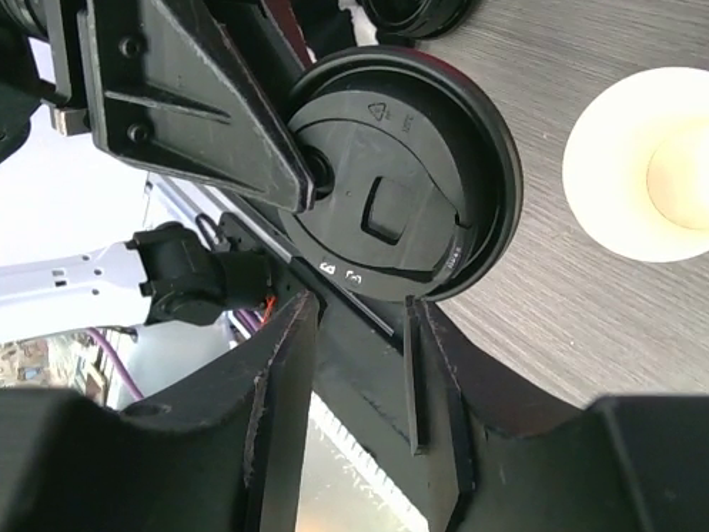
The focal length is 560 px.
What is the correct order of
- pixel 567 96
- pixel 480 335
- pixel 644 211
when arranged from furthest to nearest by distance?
1. pixel 480 335
2. pixel 567 96
3. pixel 644 211

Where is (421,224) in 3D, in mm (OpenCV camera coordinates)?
(21, -13, 174)

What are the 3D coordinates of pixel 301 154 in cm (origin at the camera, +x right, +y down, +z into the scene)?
(-1.8, -3.7, 18.6)

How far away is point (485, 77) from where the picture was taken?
0.411 m

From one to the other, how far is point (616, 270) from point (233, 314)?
435mm

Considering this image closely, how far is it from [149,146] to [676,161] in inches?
11.48

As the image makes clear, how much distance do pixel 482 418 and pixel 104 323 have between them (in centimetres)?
47.6

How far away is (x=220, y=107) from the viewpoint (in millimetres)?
181

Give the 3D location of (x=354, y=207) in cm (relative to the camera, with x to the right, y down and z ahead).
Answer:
(0.0, -2.0, 18.6)

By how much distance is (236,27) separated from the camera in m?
0.195

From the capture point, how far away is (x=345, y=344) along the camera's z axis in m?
0.535

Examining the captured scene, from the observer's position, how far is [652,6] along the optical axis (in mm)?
326

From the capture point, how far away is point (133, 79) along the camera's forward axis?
0.639ft

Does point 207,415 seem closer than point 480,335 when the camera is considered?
Yes

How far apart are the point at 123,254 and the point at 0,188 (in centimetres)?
32.2

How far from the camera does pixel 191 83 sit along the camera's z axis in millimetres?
184

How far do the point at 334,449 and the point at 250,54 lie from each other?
43.8cm

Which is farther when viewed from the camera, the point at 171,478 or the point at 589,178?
the point at 589,178

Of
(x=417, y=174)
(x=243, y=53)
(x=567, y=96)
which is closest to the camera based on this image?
(x=417, y=174)

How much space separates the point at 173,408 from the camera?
0.073 meters

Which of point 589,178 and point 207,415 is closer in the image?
point 207,415

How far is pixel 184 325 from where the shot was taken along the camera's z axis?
754 millimetres

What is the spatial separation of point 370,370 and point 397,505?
11.9cm
